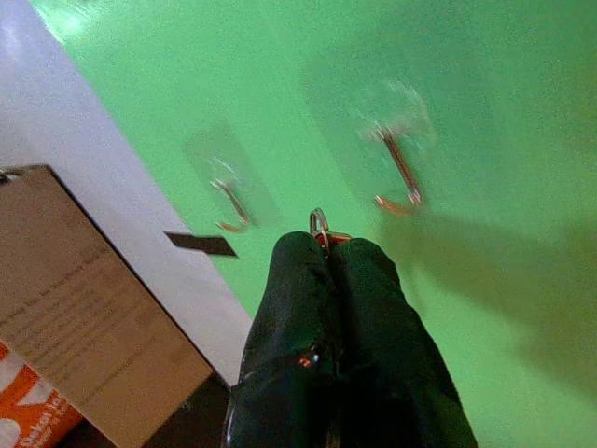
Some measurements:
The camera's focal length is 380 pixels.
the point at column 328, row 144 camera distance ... 5.5 inches
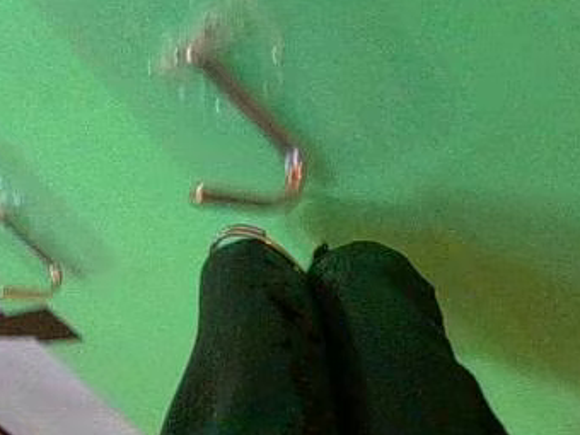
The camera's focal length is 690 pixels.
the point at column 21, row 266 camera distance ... 8.7 inches
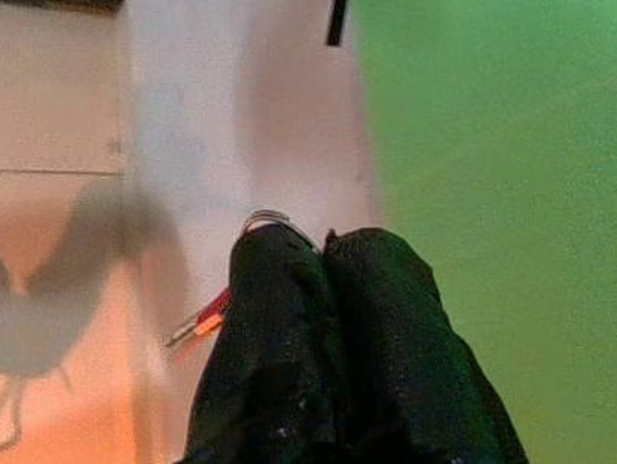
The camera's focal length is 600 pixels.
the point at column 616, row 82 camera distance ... 6.7 inches
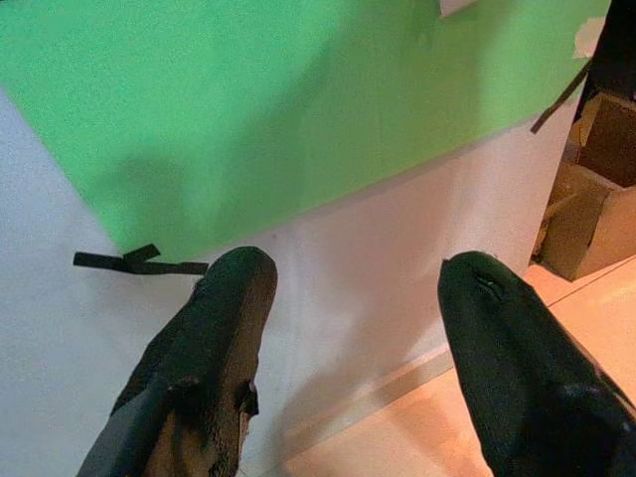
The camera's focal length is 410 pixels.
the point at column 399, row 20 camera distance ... 14.1 inches
